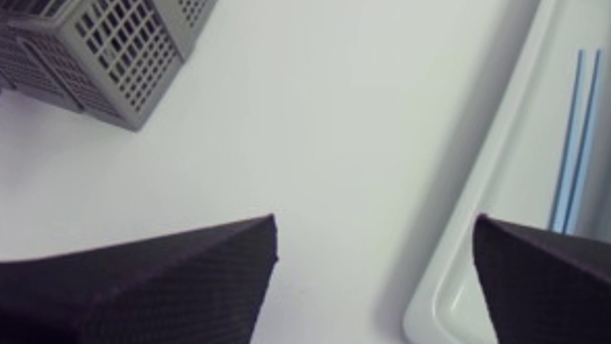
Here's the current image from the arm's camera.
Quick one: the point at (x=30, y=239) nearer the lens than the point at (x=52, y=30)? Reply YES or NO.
NO

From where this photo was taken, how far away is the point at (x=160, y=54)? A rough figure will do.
~31 centimetres

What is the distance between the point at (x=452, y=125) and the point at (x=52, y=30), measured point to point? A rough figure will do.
~24 centimetres

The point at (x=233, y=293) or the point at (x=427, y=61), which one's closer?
the point at (x=233, y=293)

